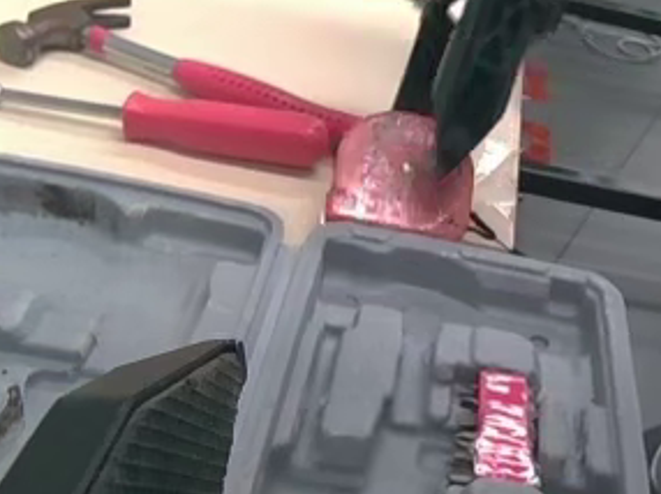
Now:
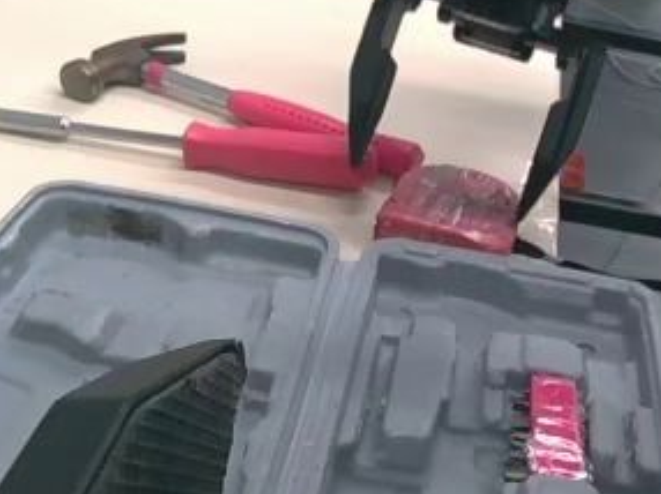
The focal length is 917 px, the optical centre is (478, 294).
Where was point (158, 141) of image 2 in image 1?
[96, 112]
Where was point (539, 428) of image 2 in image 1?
[486, 427]
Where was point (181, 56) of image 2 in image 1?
[125, 20]
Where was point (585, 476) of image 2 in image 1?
[533, 480]
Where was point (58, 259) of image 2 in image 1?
out of view
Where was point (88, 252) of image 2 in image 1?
[15, 231]
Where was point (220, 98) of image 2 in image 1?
[165, 66]
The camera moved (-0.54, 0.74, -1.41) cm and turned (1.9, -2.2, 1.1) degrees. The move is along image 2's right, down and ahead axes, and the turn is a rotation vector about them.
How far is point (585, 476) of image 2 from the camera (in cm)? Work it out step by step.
Match in image 1: (533, 480)
Lens distortion: small
Corrected for the turn = (533, 480) rotated by (-1.9, 2.2, -1.1) degrees = (573, 511)
Parallax in y = 511 - 476 = 35 px
Pixels from centre = 511 - 294 = 217 px
Depth = (focal length * move down - pixels from centre * move ahead) / parallax = (917 * 0.74 - 217 * (-1.41)) / 35 = (678.58 - (-305.97)) / 35 = 984.55 / 35 = 28.1 cm
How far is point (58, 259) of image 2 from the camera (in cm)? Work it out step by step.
Match in image 1: out of view, so can't triangulate
Estimated depth: about 33.0 cm
